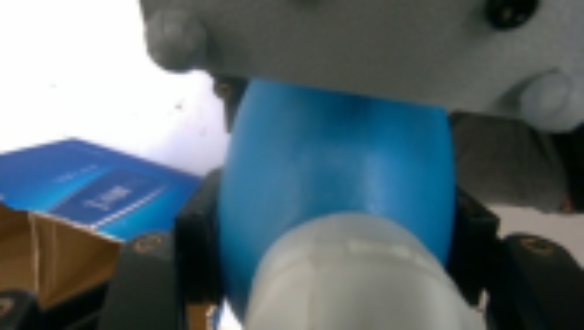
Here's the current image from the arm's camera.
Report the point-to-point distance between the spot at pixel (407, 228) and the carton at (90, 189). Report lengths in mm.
300 millimetres
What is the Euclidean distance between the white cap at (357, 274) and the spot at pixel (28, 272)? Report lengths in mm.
363 millimetres
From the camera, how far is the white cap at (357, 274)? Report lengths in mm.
49 millimetres
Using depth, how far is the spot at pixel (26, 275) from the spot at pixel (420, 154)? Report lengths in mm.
366 millimetres
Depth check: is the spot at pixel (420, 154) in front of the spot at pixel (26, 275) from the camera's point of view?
Yep
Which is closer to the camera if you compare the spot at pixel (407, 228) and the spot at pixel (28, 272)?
The spot at pixel (407, 228)
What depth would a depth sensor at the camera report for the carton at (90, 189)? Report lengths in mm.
276 millimetres
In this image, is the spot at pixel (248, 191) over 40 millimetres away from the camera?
Yep
